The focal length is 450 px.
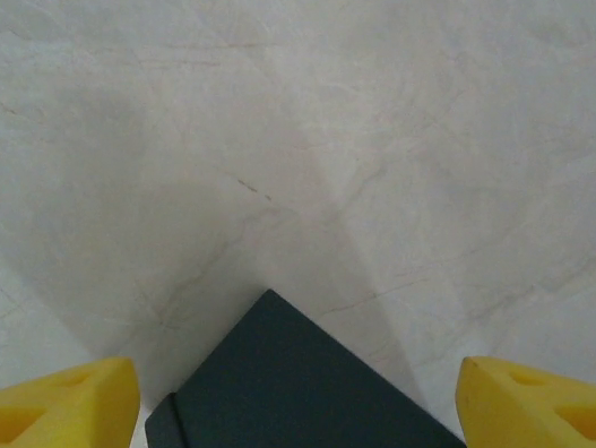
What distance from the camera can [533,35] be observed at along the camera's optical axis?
0.239 m

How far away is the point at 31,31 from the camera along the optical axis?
15.0 centimetres

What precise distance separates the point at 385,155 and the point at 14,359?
0.179m

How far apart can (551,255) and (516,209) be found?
0.046 metres

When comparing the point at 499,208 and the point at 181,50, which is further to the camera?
the point at 499,208

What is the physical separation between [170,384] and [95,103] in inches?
4.73

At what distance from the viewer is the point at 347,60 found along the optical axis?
0.199m

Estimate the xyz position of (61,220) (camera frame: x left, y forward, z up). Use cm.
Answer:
(8.9, 16.5, 0.2)

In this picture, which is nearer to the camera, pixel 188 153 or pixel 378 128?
pixel 188 153

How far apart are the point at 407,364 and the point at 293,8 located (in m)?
0.190

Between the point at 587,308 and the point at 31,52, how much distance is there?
0.346 m

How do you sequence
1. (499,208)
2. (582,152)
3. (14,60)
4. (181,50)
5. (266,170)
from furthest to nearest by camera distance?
1. (582,152)
2. (499,208)
3. (266,170)
4. (181,50)
5. (14,60)

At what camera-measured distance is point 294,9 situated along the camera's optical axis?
0.185 meters

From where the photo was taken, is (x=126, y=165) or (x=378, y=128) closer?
(x=126, y=165)

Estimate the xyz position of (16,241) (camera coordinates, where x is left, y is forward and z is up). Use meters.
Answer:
(0.103, 0.161, -0.006)

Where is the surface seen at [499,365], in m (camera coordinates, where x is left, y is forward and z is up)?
(-0.038, 0.085, -0.027)

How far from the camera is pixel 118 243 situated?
0.175 m

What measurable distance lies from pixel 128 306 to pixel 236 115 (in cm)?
9.0

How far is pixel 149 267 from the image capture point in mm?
181

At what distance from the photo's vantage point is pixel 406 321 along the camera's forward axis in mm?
240

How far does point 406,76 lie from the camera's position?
21.2 centimetres

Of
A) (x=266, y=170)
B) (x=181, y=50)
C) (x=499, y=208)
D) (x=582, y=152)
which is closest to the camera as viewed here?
(x=181, y=50)

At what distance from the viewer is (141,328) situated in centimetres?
18.5
